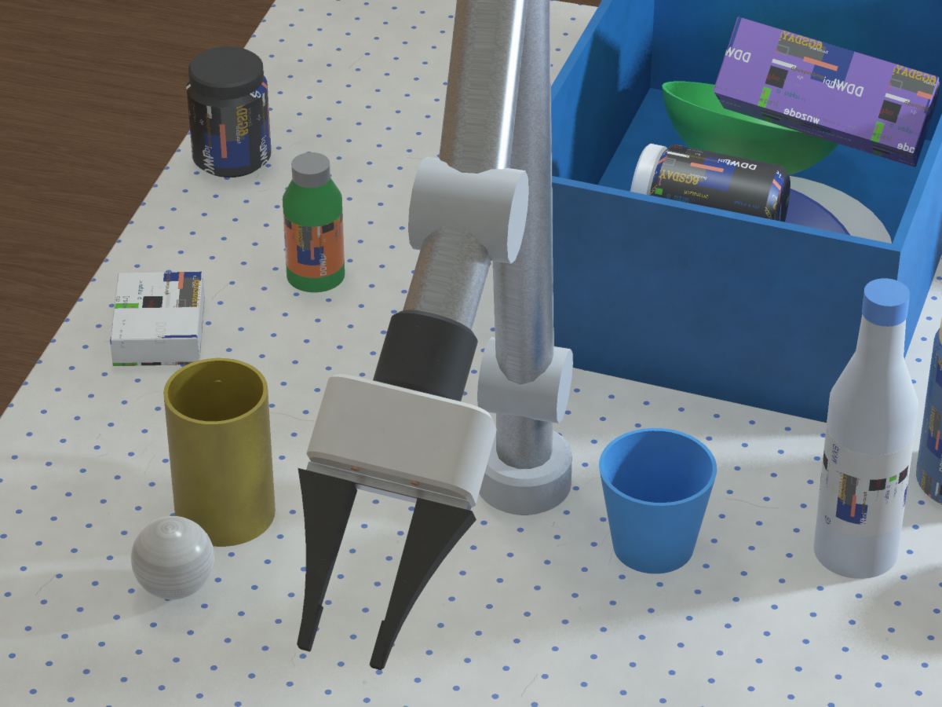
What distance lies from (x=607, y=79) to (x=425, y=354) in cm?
78.4

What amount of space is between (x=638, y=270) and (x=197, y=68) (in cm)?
45.8

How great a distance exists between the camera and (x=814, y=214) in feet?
7.03

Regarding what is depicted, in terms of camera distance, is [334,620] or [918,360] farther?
[918,360]

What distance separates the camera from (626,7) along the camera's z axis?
7.299 ft

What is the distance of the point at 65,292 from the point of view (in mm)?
3260

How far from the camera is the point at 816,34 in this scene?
7.492ft

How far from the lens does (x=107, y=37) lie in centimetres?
371.0

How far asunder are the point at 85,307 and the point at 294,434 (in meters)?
0.23

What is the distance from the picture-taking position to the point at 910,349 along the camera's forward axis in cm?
209.0

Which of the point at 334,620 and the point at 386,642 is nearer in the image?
the point at 386,642

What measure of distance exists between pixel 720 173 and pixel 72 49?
1.83 m

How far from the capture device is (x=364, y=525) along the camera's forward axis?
76.12 inches

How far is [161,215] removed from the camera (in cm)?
223.0

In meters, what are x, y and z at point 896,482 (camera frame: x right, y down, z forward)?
(0.292, 0.089, 1.841)

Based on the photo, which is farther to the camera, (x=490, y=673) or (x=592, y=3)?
(x=592, y=3)

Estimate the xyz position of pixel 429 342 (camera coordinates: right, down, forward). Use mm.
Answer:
(-23, -6, 1478)
